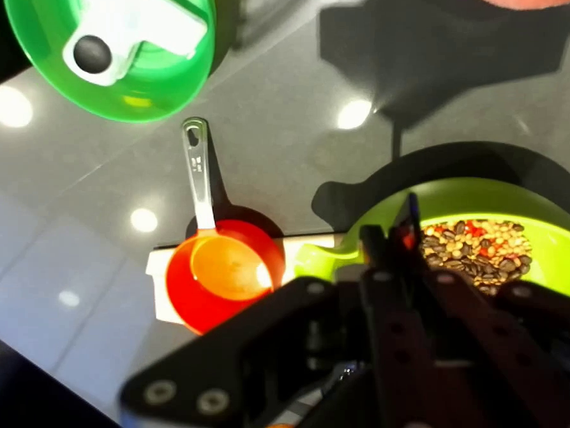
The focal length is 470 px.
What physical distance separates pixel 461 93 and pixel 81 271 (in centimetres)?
37.9

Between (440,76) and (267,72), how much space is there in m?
0.113

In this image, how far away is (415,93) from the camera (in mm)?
306

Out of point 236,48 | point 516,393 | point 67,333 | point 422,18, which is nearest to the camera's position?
point 516,393

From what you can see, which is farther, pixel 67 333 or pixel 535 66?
pixel 67 333

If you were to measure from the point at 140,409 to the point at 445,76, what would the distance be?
27.8 cm

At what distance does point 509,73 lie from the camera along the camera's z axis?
0.288 meters

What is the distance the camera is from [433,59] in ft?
0.956

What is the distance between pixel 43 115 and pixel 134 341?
0.269m

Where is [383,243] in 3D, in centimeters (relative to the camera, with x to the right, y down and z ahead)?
(3.2, 1.0, 15.1)

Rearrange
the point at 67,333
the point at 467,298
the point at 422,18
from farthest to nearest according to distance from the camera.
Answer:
the point at 67,333 > the point at 422,18 > the point at 467,298

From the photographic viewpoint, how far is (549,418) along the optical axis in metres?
0.071

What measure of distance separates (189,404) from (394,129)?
0.273 metres

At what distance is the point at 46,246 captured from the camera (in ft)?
1.482

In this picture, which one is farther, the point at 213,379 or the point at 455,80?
the point at 455,80

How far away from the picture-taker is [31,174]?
400 mm

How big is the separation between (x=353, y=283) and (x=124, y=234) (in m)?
0.335

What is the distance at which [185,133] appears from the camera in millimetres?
344

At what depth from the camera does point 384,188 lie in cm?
35.5

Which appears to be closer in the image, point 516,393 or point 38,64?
point 516,393

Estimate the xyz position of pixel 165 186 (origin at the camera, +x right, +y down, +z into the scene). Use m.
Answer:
(-0.097, -0.022, 0.385)

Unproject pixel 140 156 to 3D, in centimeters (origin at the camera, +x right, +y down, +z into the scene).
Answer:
(-11.2, -4.5, 37.1)

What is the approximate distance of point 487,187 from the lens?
282mm
